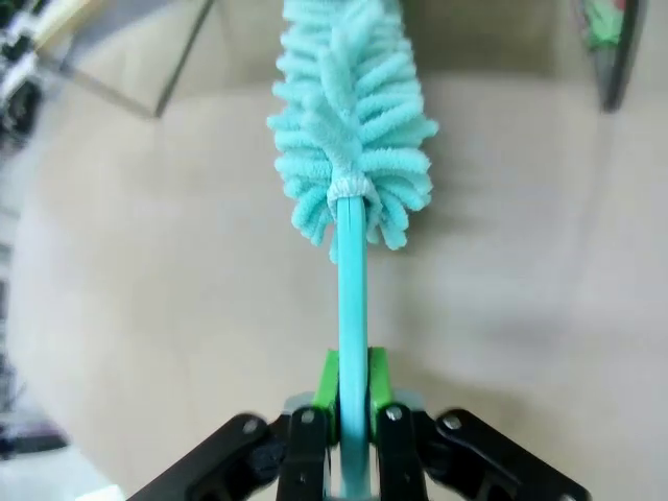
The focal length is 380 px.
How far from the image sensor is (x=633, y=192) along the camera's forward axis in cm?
15.9

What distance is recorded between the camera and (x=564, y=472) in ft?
0.491

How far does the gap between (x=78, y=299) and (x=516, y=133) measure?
0.450 metres

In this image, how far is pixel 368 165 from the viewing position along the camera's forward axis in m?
0.132

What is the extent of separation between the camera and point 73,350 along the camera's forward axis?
0.357 meters

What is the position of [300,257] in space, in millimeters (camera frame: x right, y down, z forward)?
(-21, -1, 242)

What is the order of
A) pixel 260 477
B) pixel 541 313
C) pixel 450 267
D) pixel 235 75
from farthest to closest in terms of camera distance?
pixel 235 75 > pixel 450 267 > pixel 541 313 > pixel 260 477

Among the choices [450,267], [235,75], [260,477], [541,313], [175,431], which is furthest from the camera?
[235,75]

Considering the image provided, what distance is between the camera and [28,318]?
437 mm

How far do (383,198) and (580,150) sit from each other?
13.2cm

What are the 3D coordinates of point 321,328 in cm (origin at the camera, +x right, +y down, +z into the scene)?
(-0.6, 4.2, 22.6)

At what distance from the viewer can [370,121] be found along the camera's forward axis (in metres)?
0.135

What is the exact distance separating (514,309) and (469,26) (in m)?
0.195

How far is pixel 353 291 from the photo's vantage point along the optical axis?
0.126 m

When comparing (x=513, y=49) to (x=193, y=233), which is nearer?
(x=513, y=49)

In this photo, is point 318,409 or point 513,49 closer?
point 318,409

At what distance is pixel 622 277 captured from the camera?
0.156 meters

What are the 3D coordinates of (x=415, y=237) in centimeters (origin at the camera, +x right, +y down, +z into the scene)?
(4.8, -1.2, 21.1)

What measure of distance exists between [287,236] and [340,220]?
124 mm

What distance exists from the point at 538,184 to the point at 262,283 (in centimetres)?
18.4

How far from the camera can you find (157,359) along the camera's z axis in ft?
0.941

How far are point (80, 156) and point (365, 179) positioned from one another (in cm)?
47.8

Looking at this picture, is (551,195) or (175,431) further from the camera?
(175,431)
